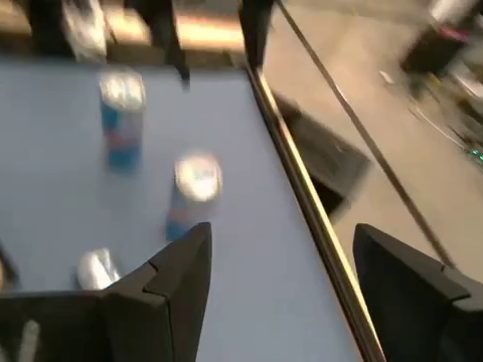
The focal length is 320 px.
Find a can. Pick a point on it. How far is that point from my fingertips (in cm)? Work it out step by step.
Where the fingertips would meet: at (291, 236), depth ≈ 10.9 cm
Can: at (197, 182), depth ≈ 34.9 cm
Forward = object depth - fingertip depth = 34.9 - 10.9 = 24.0 cm
Right of the fingertips ≈ -7.8 cm
Down from the fingertips ≈ -1.7 cm
Total distance = sqrt(forward^2 + right^2 + down^2) = sqrt(24.0^2 + (-7.8)^2 + (-1.7)^2) = 25.3 cm
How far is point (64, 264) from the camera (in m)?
0.378
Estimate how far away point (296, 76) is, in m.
2.349
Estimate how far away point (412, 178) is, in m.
2.086
